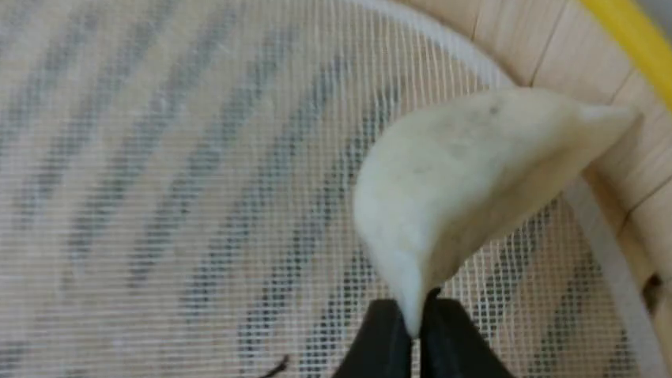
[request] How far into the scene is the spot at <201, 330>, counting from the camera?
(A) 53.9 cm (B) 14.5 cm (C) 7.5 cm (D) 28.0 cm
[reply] B
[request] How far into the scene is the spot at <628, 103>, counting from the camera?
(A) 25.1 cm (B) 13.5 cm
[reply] B
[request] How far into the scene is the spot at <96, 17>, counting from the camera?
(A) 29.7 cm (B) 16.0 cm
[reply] B
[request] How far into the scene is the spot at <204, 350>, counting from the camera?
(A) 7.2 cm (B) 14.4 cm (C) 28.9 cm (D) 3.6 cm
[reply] B
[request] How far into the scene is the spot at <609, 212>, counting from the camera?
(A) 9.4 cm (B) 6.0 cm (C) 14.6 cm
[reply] C
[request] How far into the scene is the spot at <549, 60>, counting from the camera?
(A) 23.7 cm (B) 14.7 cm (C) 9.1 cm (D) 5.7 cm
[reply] B
